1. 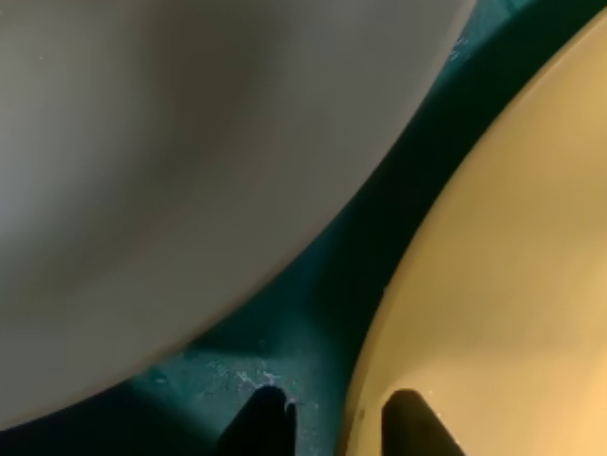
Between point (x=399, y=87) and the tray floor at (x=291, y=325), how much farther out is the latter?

The tray floor at (x=291, y=325) sits 20 millimeters further back.

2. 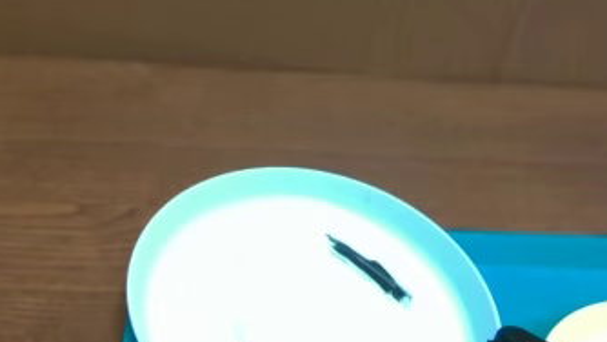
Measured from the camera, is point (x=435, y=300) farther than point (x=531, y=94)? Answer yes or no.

no

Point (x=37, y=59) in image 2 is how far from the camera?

The depth is 568 millimeters.

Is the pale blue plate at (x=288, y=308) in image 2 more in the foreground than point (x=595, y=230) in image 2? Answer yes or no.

yes

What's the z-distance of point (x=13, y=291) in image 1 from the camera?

About 102 millimeters.

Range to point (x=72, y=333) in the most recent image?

The depth is 292 millimeters.

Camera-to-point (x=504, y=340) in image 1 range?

Maybe 106 millimeters.

